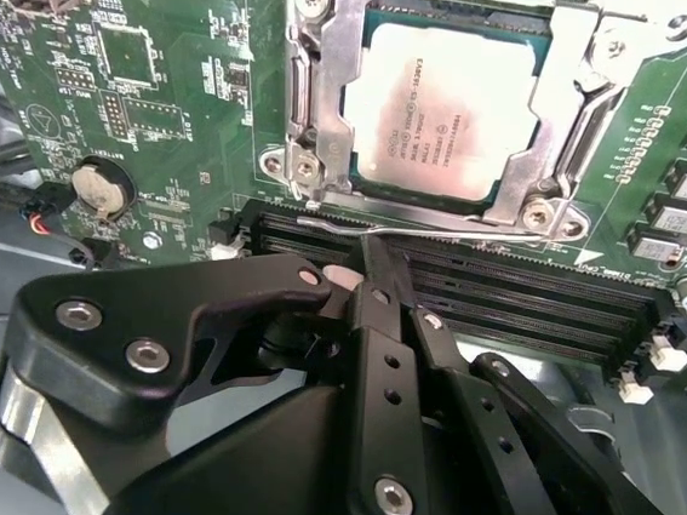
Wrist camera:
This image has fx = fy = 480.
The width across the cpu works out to 4.9 centimetres.
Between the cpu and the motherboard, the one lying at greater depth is the motherboard.
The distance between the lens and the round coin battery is 17.5 centimetres.
